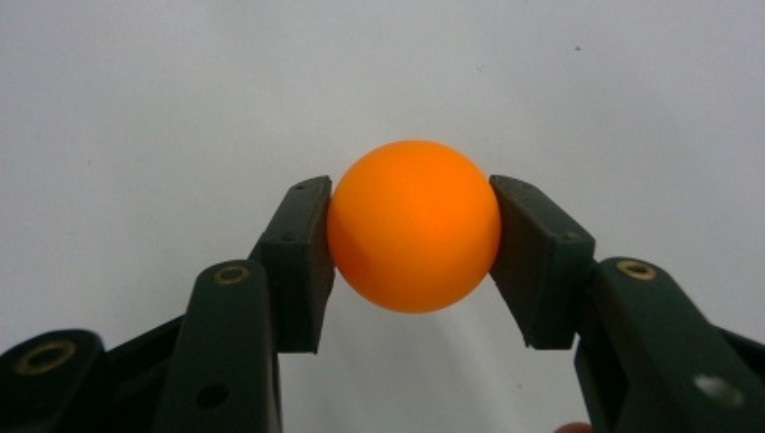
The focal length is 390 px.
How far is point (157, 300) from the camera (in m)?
0.163
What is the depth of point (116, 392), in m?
0.061
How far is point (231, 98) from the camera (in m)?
0.181
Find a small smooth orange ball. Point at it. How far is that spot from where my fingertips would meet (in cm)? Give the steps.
Where the fingertips would meet: pixel (412, 239), depth ≈ 11.2 cm
Small smooth orange ball: pixel (412, 219), depth ≈ 8.7 cm
Forward = object depth - fingertip depth = 8.7 - 11.2 = -2.5 cm
Right of the fingertips ≈ -0.2 cm
Down from the fingertips ≈ -0.6 cm
Straight-line distance = sqrt(forward^2 + right^2 + down^2) = sqrt((-2.5)^2 + (-0.2)^2 + (-0.6)^2) = 2.6 cm
